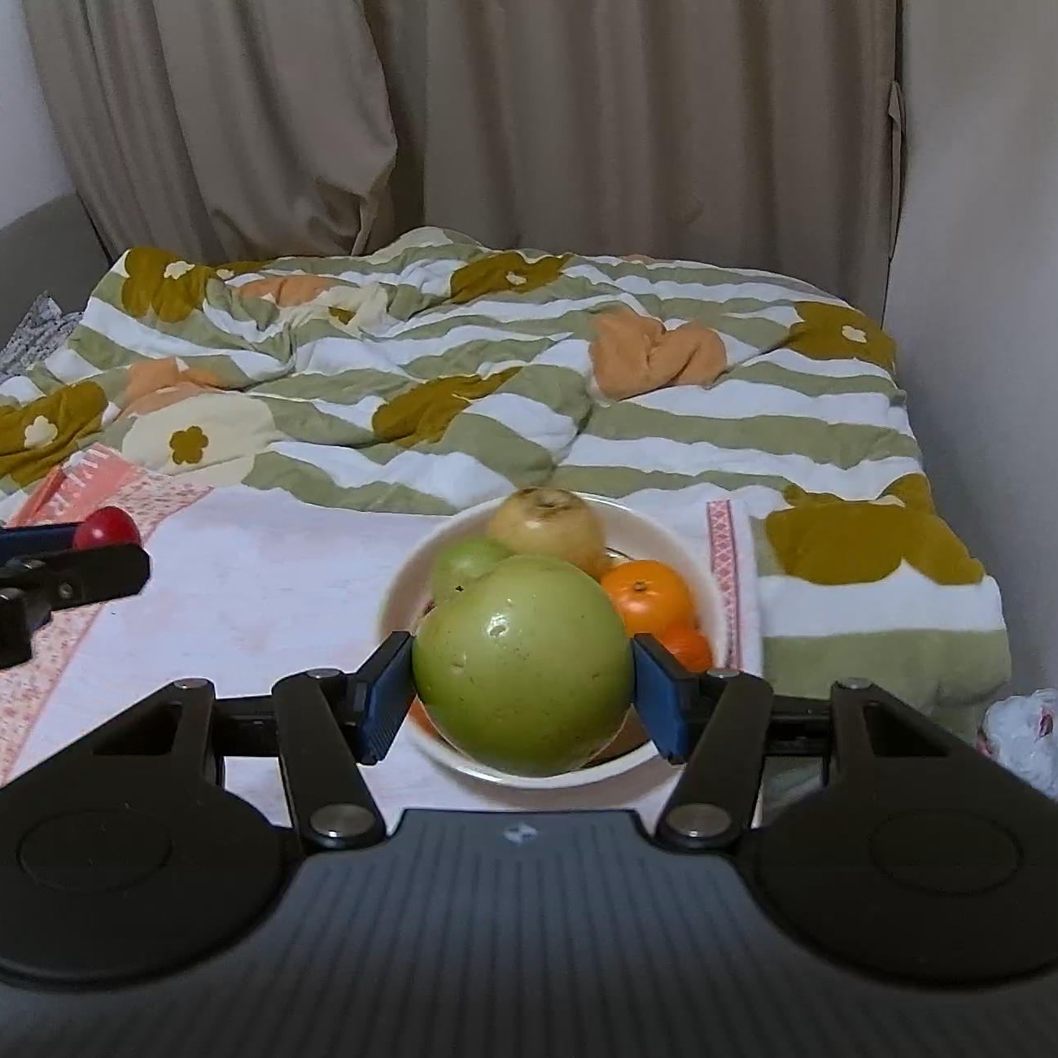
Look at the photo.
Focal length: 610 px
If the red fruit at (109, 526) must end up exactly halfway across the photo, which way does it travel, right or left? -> Right
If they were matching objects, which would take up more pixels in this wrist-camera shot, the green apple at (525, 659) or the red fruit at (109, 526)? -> The green apple
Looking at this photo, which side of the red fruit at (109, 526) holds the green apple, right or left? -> Right
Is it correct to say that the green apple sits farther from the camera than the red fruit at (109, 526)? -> No
